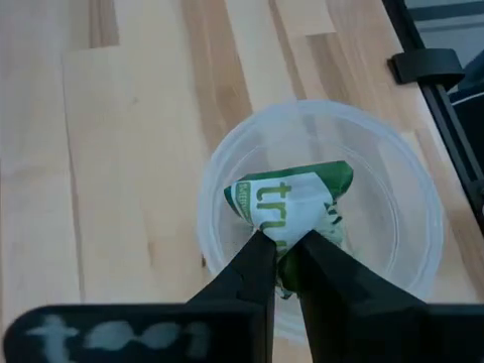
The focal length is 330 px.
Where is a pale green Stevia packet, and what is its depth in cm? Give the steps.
Pixel: (283, 200)
Endpoints: (286, 168), (297, 241)
Apparent size = √((297 − 286)² + (241 − 168)²) = 74 px
Actual size ≈ 2.3 cm
Depth = focal length × actual size ÷ apparent size = 330 × 2.3 ÷ 74 = 10.3 cm
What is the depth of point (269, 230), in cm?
9.5
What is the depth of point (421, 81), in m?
0.268
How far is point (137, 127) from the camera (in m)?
0.246
